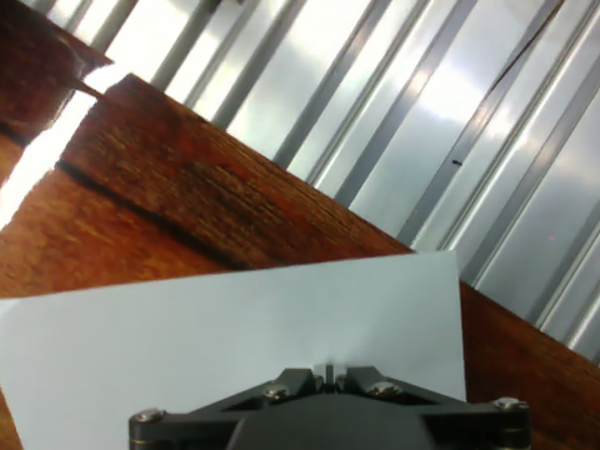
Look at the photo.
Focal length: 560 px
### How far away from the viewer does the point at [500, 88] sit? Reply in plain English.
About 29.6 cm from the camera.

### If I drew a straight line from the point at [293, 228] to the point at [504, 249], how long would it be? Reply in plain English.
My estimate is 11.3 cm.

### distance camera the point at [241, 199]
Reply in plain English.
30.7 cm, roughly.

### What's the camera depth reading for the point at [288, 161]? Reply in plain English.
About 30.6 cm.

